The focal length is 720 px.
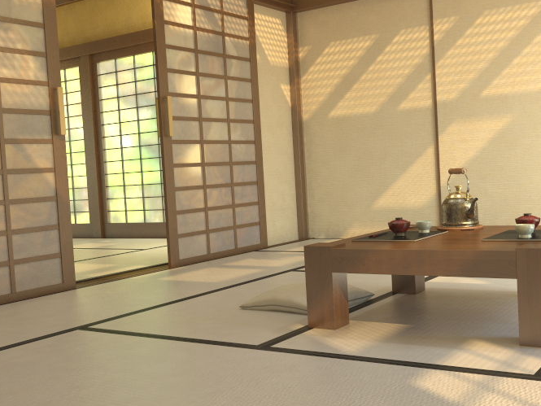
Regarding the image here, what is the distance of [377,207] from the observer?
6798 millimetres

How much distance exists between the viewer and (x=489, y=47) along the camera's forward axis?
6.11 metres

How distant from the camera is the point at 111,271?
5.39 meters

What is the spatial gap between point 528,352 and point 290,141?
479 cm

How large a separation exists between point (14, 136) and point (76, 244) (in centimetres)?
386

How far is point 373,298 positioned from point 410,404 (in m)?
1.68

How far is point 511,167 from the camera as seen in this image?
19.9 feet

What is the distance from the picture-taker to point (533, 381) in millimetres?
2170

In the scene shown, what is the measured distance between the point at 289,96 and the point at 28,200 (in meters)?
3.37

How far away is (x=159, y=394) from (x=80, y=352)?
0.73 meters

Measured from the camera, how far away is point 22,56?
435 centimetres

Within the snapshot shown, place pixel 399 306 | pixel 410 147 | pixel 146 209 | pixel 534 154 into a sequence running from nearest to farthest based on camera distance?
1. pixel 399 306
2. pixel 534 154
3. pixel 410 147
4. pixel 146 209

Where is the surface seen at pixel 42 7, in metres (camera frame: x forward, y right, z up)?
(4.49, -1.43, 1.22)

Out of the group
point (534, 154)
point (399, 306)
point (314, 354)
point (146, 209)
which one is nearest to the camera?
point (314, 354)

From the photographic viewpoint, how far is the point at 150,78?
822cm

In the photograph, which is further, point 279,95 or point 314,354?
point 279,95

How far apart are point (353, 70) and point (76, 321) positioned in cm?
420

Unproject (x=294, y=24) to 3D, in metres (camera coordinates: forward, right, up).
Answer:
(7.09, 0.24, 1.75)

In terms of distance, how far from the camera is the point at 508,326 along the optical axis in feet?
9.49

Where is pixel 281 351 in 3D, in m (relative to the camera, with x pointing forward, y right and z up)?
(2.69, 0.04, -0.55)

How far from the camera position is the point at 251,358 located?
2.61m

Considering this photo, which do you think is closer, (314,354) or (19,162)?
(314,354)

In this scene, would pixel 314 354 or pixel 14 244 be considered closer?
pixel 314 354
